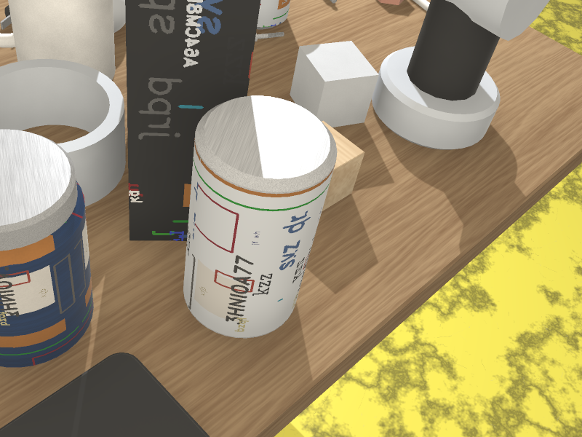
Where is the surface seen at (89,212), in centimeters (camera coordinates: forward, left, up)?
(41.6, 12.6, 0.4)

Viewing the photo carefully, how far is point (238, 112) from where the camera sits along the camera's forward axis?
1.025ft

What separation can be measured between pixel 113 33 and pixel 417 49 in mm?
225

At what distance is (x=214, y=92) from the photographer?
333mm

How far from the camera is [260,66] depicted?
554 mm

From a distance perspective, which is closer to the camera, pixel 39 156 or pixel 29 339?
pixel 39 156

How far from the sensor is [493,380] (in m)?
1.18

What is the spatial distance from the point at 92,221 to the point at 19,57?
6.06 inches

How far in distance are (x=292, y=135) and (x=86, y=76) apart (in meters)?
0.19

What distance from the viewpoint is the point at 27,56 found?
0.47 meters

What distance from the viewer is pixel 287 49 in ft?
1.90

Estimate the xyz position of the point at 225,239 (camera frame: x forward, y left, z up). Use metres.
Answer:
(0.312, 0.030, -0.010)

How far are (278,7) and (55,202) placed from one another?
359 millimetres

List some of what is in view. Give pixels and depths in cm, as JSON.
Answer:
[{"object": "cube", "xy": [334, 82], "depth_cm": 48.0}, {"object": "bolt", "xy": [269, 36], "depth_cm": 58.0}, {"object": "can", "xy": [254, 212], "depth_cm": 29.5}]

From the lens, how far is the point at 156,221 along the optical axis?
39.6cm

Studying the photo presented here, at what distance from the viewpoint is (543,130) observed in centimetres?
55.9

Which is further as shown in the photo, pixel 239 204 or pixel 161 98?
pixel 161 98

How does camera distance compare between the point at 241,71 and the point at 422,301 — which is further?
the point at 422,301
